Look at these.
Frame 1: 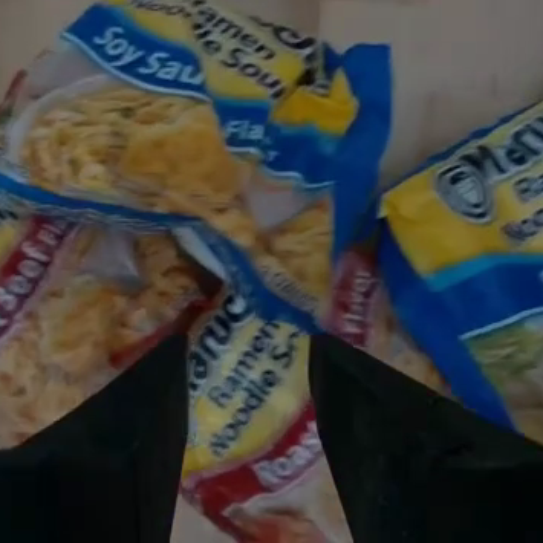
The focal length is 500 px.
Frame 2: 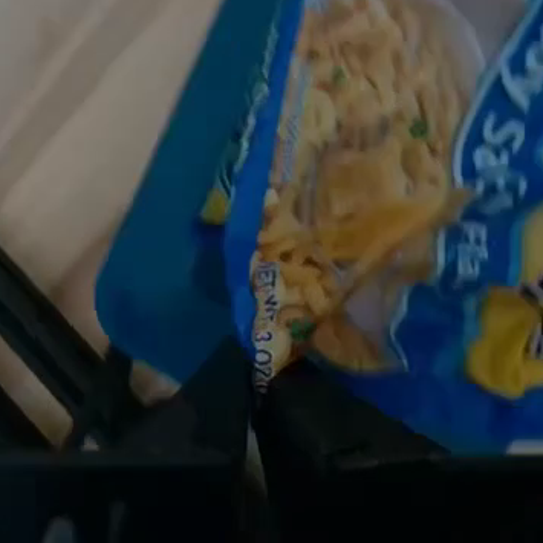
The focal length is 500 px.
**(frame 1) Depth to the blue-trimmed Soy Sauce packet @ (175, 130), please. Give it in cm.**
14.0 cm.

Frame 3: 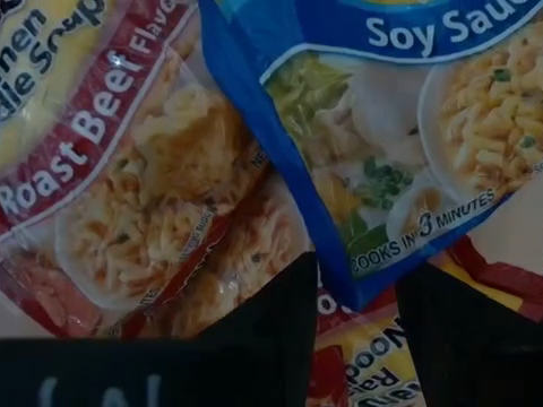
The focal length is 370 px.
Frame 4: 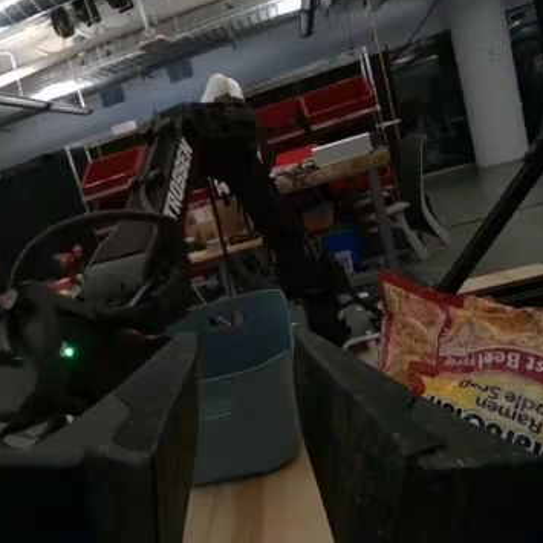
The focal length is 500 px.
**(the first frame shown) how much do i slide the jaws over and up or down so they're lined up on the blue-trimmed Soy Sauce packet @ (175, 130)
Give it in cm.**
Left 2.0 cm and up 4.5 cm.

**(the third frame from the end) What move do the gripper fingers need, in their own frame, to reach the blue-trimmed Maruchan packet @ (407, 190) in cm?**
Right 2.9 cm, up 3.7 cm and forward 0.1 cm.

